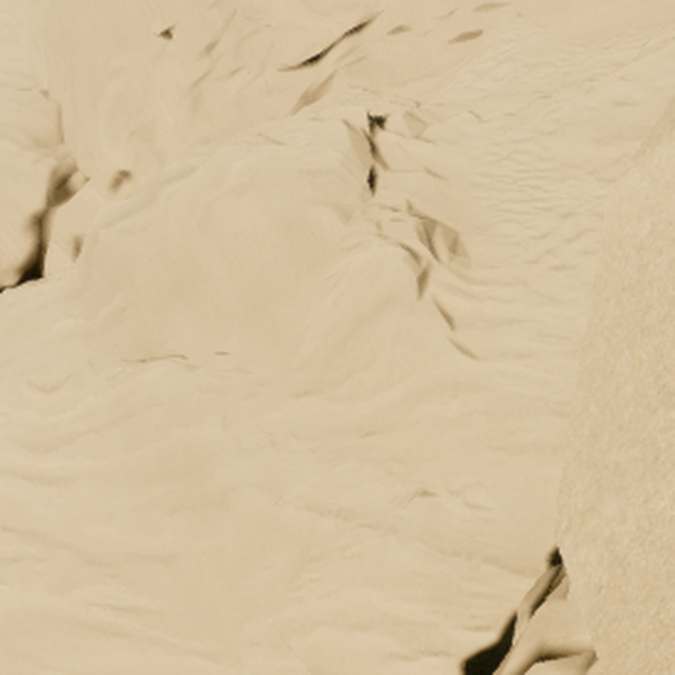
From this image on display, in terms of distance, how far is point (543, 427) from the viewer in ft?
40.6

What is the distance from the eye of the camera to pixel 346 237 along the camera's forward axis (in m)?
14.6

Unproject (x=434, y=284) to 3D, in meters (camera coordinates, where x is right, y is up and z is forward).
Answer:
(1.64, 0.83, 13.90)

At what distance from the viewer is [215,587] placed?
16.6m

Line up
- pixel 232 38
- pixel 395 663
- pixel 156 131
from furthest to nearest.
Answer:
pixel 156 131 > pixel 232 38 > pixel 395 663

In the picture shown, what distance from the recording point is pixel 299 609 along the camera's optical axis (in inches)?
567

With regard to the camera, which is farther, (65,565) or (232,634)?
(65,565)

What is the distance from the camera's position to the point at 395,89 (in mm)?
21212

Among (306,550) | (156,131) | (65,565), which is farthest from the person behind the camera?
(156,131)

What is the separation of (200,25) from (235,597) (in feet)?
45.6

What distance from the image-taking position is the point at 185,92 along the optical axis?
22.0m

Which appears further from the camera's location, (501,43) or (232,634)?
(501,43)

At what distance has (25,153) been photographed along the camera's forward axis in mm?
23709

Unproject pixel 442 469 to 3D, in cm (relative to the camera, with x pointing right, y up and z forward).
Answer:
(171, -225, 1305)

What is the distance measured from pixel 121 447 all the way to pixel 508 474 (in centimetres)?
933

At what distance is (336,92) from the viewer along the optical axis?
20406 mm

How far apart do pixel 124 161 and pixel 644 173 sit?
2294cm

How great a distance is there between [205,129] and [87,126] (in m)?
3.46

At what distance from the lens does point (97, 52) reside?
2127cm

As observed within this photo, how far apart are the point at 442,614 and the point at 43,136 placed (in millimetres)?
19398

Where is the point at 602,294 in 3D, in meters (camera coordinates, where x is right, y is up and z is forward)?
(0.62, 0.09, 1.91)

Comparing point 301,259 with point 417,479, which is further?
point 301,259

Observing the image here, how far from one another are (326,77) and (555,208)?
8.60 m
